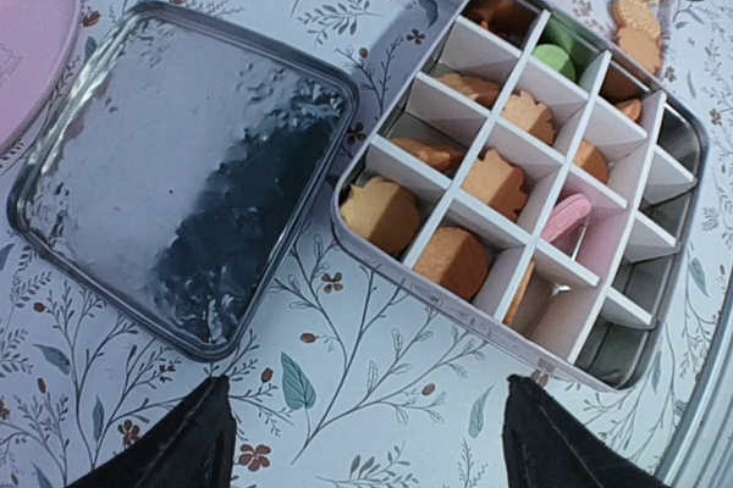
Prompt: How much do the fingers need to go left or right to get in line with the divided tin at (587,327)? Roughly is fine.
Response: Right by 4 inches.

Prompt: The gripper tips — how far from the pink plate at (31,0)? Roughly is fine.
Response: Approx. 15 inches.

Prompt: For this frame, decide whether the end effector is aligned with the pink cookie at (573,209) to within 2 inches. (yes/no)
Response: No.

